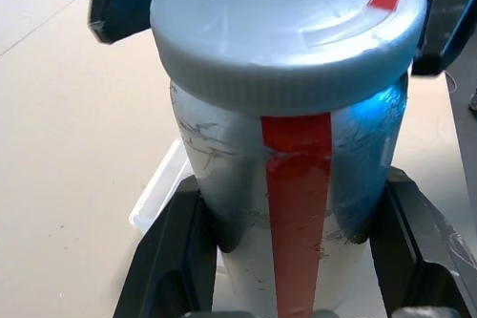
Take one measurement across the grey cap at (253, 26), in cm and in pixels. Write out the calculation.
True span ≈ 5.5 cm
Opposite edges: (152, 26), (422, 26)
Span in the image = 422 - 152 = 270 px
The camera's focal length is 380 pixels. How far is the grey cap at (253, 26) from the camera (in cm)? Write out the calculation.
Distance = focal length · true span / span in the image = 380 · 5.5 / 270 = 7.7 cm
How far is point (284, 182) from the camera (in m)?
0.087
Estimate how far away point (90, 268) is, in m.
0.263
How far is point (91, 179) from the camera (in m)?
0.324
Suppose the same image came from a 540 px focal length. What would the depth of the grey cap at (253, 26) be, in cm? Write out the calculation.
Distance = focal length · true span / span in the image = 540 · 5.5 / 270 = 11.0 cm
